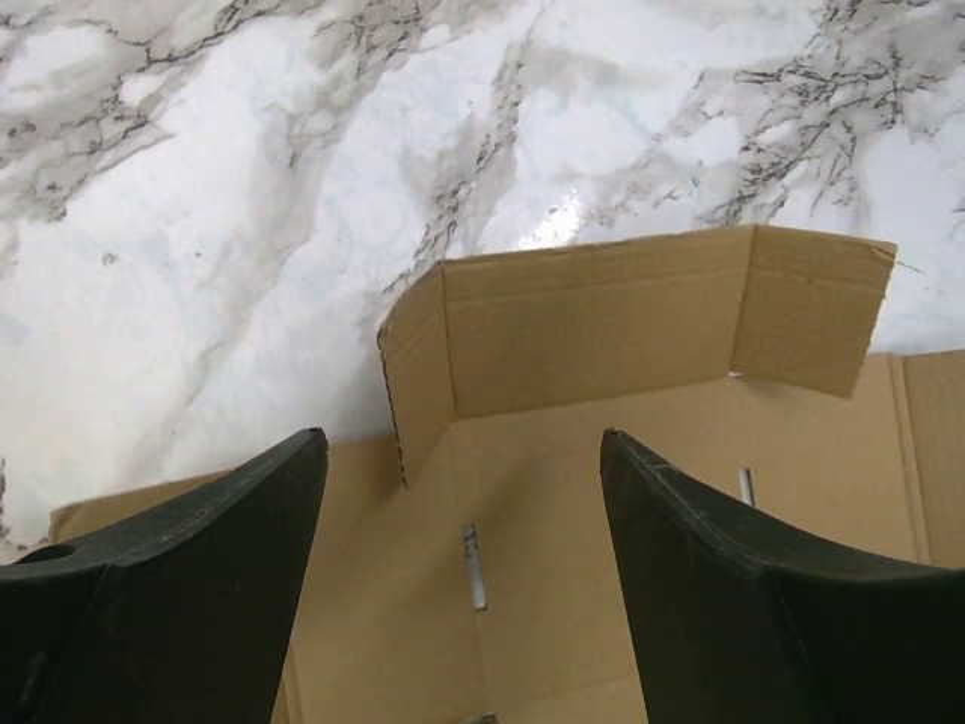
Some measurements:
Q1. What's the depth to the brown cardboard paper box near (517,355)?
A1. around 19.4 centimetres

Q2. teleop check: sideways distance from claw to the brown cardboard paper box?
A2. right 1.7 centimetres

